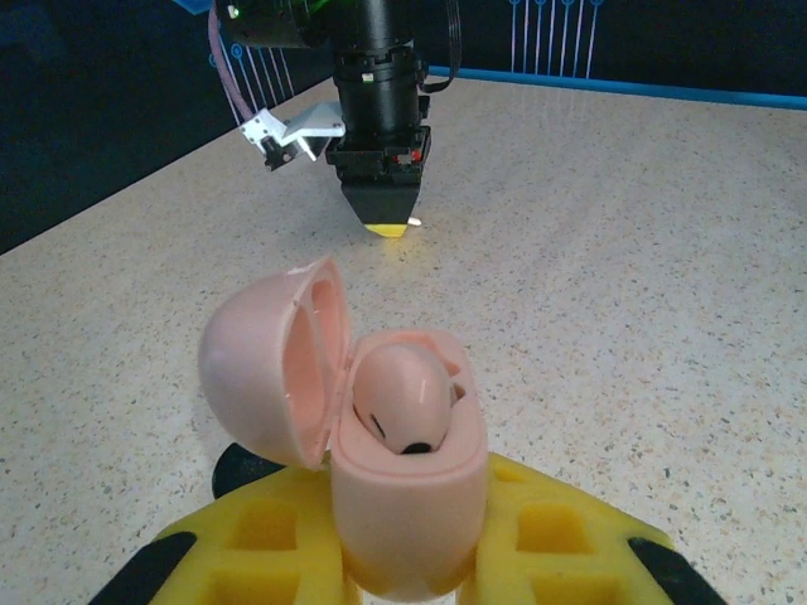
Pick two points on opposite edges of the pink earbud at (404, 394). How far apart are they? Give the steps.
True span ≈ 1.4 cm
Opposite edges: (404, 343), (404, 453)
Apparent span = 453 - 343 = 110 px
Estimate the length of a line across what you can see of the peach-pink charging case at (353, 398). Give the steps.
True span ≈ 4.4 cm
Opposite edges: (255, 283), (476, 542)
Apparent span = √((476 - 255)² + (542 - 283)²) = 340 px
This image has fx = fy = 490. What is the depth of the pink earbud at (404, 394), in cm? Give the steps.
Depth = focal length · true span / apparent span = 490 · 1.4 / 110 = 6.2 cm
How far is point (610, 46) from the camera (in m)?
0.624
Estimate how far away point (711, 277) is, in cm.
34.0
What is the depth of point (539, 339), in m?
0.318
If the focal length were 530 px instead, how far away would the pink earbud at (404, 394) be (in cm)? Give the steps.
Depth = focal length · true span / apparent span = 530 · 1.4 / 110 = 6.7 cm
